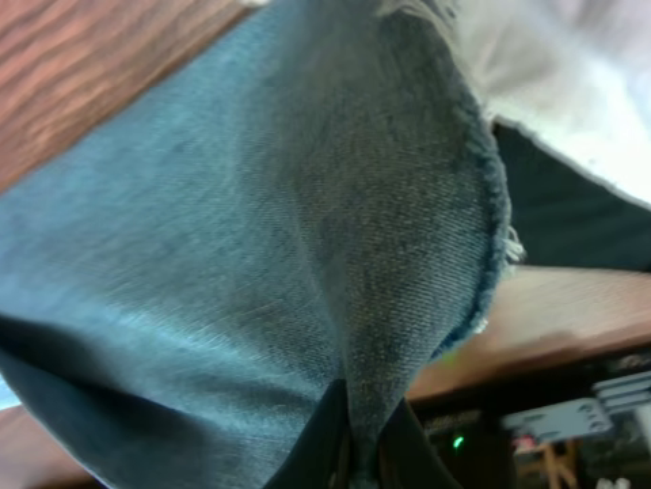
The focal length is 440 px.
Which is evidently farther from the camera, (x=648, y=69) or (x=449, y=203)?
(x=648, y=69)

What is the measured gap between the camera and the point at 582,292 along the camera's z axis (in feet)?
0.769

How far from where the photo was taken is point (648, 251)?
20.1cm

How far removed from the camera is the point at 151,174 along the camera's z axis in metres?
0.192

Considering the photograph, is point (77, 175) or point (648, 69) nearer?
point (648, 69)

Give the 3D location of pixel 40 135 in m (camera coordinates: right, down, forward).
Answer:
(-0.112, -0.043, 0.182)

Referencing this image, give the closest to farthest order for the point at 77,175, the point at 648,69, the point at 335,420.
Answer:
the point at 335,420, the point at 648,69, the point at 77,175

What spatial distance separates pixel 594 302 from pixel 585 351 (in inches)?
2.40

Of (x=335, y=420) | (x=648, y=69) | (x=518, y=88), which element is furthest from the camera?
(x=518, y=88)

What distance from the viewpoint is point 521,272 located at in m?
0.225

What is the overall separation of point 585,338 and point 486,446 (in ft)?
0.359

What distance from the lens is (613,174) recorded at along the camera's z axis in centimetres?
16.1

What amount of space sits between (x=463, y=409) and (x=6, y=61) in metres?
0.331

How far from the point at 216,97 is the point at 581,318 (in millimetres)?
237

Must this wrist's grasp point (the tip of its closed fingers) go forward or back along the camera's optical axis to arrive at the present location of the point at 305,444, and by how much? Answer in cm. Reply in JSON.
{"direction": "back", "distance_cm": 2.9}

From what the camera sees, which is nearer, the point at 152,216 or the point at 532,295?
the point at 152,216

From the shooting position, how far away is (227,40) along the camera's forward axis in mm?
145

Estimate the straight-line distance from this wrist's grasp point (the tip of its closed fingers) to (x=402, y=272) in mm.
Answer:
30

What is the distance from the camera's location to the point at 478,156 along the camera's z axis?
0.092m

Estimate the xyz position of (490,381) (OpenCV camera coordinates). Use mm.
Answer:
(120, 99, 311)

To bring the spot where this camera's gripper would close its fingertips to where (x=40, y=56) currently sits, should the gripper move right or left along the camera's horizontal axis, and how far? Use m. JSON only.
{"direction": "left", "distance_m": 0.104}

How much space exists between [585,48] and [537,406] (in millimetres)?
252

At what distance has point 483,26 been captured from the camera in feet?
0.412

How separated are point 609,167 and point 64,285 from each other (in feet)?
0.857

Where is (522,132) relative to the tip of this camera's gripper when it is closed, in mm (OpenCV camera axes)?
(65, -76, 62)

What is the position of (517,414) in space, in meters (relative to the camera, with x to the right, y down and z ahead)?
(0.137, 0.121, 0.302)

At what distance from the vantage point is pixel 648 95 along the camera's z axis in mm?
126
